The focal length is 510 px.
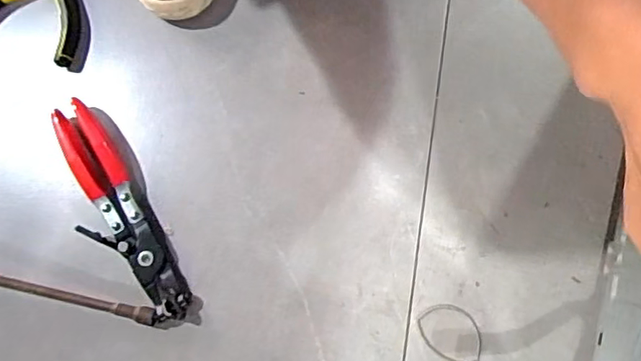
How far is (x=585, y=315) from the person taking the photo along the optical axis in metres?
0.40

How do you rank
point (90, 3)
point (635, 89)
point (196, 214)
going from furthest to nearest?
point (90, 3) → point (196, 214) → point (635, 89)

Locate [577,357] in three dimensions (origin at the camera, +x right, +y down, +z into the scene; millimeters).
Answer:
(207, 142, 399)

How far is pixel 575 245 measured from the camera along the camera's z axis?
417mm

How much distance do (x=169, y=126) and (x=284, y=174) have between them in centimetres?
11.4

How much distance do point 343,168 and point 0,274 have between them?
11.38 inches

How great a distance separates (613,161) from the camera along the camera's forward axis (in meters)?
0.42

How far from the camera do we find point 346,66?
0.47m

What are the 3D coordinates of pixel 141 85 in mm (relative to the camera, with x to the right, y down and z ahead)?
(-165, -90, 487)

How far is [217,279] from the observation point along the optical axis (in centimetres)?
44.5

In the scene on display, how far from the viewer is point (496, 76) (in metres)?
0.45

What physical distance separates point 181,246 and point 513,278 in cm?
28.0

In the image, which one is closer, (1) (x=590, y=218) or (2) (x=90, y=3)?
(1) (x=590, y=218)

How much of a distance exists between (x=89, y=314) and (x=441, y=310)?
0.28 m

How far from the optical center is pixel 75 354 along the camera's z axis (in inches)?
16.78

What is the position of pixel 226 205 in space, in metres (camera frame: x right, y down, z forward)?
(-0.080, 0.021, 0.457)

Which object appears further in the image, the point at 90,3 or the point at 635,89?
the point at 90,3

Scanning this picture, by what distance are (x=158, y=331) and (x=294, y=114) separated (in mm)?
211

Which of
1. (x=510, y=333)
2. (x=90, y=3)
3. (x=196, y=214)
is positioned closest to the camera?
(x=510, y=333)

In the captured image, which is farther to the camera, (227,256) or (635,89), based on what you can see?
(227,256)

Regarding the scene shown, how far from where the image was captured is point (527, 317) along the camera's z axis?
41.0 cm

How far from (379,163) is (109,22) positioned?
295mm

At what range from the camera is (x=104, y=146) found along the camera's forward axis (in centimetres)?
45.8
